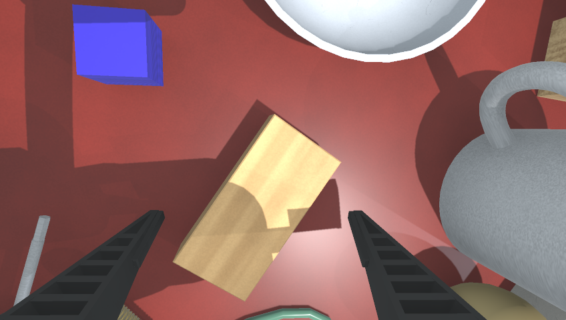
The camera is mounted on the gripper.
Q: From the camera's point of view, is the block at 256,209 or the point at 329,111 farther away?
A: the point at 329,111
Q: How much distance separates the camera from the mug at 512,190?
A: It's about 0.119 m away.
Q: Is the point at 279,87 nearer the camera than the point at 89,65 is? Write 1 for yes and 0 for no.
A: 0
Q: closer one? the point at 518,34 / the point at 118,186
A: The point at 118,186 is in front.
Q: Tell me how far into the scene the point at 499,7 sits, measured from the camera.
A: 0.151 m from the camera.
